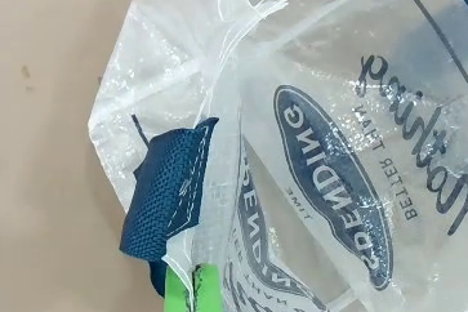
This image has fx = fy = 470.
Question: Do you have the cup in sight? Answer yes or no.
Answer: no

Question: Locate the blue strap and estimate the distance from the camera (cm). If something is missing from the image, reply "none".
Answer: 168,194, 14 centimetres

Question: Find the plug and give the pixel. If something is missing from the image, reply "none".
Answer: none

